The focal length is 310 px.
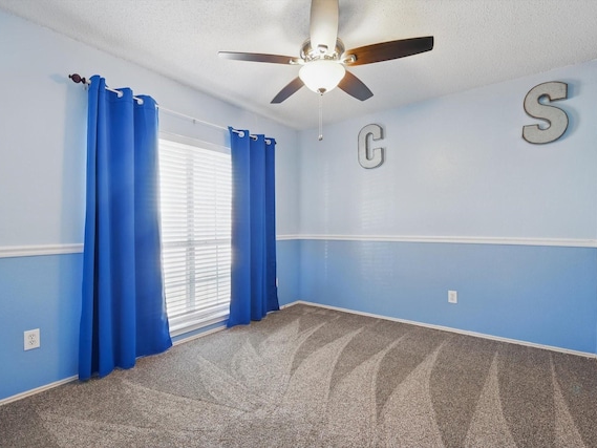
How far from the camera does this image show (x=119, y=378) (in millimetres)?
2038

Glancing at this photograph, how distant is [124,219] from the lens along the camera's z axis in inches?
85.4

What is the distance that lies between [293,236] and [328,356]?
1823 millimetres

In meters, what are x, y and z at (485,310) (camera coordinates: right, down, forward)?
(1.69, 0.78, 2.88)

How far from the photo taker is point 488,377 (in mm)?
2126

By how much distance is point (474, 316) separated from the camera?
2.93 meters

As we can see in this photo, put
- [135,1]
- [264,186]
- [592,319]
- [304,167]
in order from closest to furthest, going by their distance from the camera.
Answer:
[135,1] → [592,319] → [264,186] → [304,167]

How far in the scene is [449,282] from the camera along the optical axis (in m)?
3.07

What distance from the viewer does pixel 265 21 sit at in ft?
6.27

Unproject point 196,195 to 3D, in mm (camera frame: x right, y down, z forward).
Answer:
(-950, -264, 2872)

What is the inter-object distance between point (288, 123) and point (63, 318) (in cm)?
300

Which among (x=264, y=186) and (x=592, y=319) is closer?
(x=592, y=319)

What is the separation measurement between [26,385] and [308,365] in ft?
5.81

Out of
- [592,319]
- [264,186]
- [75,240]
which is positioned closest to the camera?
[75,240]

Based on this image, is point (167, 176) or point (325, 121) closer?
point (167, 176)

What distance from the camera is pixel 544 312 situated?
2627 mm

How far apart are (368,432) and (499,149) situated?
256 centimetres

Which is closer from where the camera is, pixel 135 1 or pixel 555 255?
pixel 135 1

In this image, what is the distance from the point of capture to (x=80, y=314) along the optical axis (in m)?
2.05

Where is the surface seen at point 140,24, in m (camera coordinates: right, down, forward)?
(-1.00, -1.25, 1.93)

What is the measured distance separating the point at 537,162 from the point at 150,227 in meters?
3.20

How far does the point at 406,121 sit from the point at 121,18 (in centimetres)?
265

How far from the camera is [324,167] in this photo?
3945 mm
